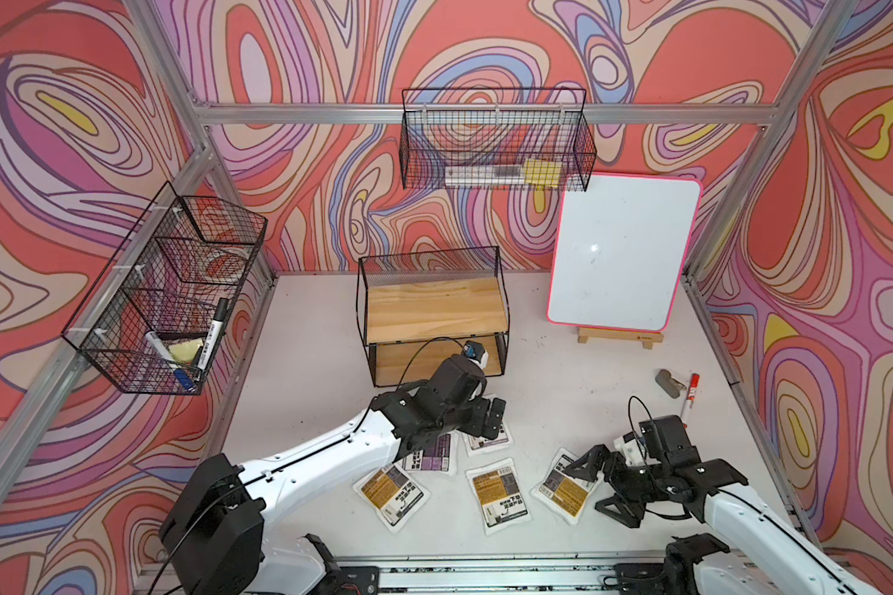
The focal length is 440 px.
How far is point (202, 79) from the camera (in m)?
0.869
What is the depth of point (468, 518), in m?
0.826
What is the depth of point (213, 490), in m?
0.428
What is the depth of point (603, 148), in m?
0.993
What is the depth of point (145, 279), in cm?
73.5
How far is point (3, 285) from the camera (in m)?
0.543
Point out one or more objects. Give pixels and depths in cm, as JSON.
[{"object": "small wooden easel", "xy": [647, 338], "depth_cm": 103.0}, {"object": "clear tube in back basket", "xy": [463, 174], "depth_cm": 83.1}, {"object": "pink-framed whiteboard", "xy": [623, 243], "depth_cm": 95.8}, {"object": "grey whiteboard eraser", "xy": [663, 377], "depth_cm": 100.1}]
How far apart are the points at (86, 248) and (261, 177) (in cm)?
44.2
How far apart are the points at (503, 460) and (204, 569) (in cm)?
58.5
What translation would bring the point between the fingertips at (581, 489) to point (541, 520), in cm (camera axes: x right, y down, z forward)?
-7.2, 5.9, 0.8
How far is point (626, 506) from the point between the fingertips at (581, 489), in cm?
9.9
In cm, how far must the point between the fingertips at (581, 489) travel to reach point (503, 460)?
15.8
